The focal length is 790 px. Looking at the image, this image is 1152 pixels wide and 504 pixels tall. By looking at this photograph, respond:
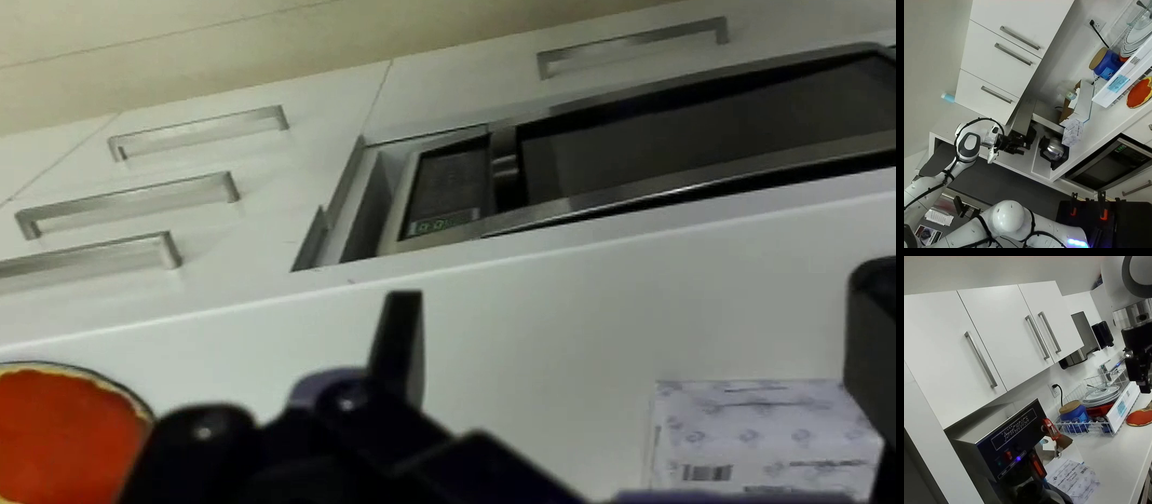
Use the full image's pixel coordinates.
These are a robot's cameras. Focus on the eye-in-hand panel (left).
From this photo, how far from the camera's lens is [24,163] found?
1200mm

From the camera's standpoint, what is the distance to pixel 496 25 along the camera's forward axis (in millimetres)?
1366

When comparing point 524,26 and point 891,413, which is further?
point 524,26

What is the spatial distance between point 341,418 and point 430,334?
486mm

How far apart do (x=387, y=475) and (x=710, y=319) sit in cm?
51.5

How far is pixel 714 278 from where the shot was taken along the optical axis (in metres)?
0.56

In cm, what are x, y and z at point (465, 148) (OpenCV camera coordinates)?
(2.1, -11.8, 89.7)

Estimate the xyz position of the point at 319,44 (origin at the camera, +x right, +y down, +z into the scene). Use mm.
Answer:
(-224, -367, 1398)

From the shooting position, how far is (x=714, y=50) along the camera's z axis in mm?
983

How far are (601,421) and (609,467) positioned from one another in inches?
1.87

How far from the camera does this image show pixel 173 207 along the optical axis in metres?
0.89

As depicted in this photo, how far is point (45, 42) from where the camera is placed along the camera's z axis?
1431mm

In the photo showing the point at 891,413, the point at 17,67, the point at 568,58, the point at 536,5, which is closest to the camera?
the point at 891,413

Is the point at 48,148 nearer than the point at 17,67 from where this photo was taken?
Yes

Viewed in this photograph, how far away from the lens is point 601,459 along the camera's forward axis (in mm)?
636

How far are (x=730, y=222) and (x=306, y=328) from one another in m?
0.32

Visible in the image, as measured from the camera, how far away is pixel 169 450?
0.344 ft
